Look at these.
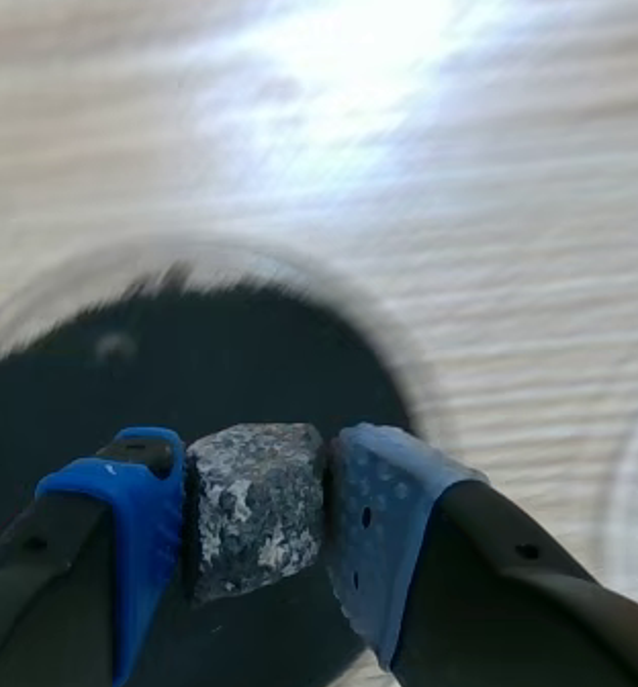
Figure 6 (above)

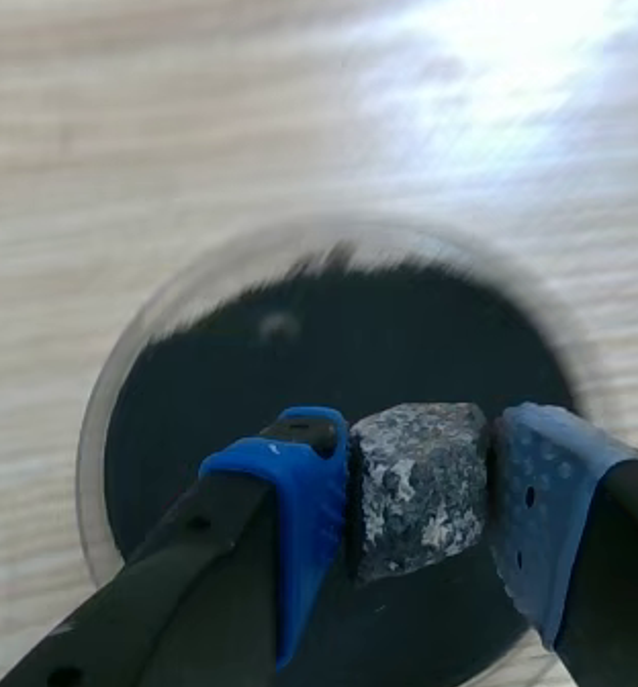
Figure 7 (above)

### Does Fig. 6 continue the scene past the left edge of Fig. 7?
no

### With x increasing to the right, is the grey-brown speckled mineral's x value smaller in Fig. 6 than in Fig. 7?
yes

